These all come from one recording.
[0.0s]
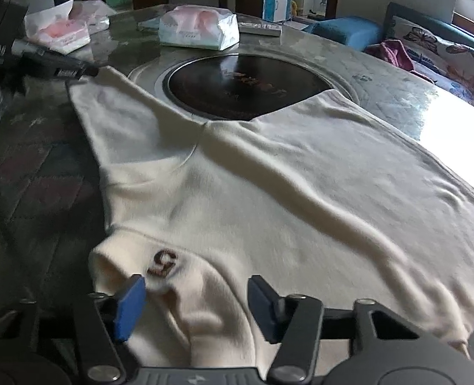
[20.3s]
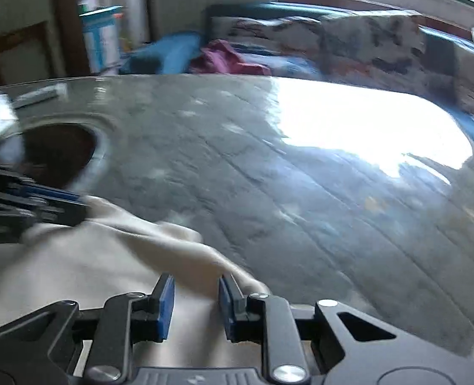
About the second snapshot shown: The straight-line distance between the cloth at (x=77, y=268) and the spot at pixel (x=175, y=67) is 1327 millimetres.
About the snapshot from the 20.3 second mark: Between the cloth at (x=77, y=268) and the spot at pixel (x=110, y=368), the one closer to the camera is the spot at pixel (x=110, y=368).
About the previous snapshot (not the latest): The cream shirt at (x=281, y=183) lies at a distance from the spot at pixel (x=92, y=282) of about 161 millimetres.
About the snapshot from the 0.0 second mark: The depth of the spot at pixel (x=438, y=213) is 244 millimetres.
